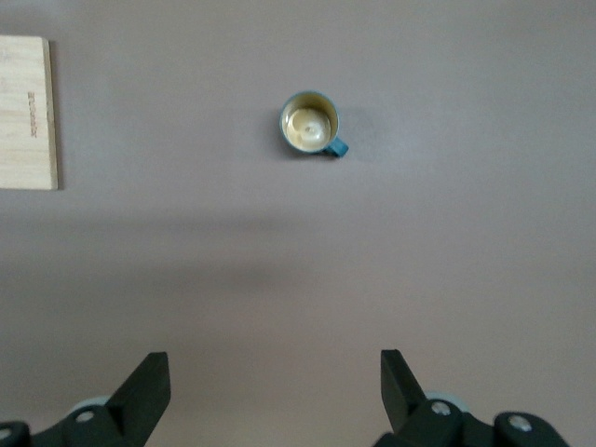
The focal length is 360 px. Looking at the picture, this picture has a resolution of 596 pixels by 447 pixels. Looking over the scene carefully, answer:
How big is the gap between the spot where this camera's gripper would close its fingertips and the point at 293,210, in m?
0.45

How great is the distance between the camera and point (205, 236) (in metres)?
0.61

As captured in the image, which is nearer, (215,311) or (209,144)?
(209,144)

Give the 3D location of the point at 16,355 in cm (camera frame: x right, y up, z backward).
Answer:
(-51.4, -23.6, -64.6)

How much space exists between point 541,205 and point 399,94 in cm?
29.7

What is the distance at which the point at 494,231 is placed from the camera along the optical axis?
0.60 meters

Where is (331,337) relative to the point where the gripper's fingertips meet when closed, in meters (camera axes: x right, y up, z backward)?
(0.066, -0.137, -0.465)

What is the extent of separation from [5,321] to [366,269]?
0.65 m

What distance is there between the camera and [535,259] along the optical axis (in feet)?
1.97

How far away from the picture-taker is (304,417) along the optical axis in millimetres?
650

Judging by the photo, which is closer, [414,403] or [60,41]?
[414,403]

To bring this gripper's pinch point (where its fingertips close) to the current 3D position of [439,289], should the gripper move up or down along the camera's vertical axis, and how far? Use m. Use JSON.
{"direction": "down", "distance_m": 0.050}

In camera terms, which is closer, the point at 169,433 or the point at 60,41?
the point at 60,41

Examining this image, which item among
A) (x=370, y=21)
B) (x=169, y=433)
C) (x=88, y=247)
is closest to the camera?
(x=370, y=21)

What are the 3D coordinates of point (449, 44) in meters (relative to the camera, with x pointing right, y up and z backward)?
(0.233, 0.283, -0.559)

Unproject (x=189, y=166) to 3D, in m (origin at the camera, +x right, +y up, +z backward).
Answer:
(-0.183, 0.097, -0.595)

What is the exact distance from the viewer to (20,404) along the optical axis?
0.66 metres

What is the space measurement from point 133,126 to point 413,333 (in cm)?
58.9

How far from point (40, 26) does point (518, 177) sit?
80.6 centimetres

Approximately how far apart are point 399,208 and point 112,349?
562 mm

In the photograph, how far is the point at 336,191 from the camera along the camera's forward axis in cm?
59.5

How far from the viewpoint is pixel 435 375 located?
634 millimetres

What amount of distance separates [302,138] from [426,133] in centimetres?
20.1

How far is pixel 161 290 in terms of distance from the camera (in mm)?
624

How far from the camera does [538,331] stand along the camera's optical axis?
2.029 ft

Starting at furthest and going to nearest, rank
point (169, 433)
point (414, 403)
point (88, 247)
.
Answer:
point (169, 433), point (88, 247), point (414, 403)

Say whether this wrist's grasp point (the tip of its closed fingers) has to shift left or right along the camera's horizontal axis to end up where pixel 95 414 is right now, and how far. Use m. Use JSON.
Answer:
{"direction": "left", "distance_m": 0.050}
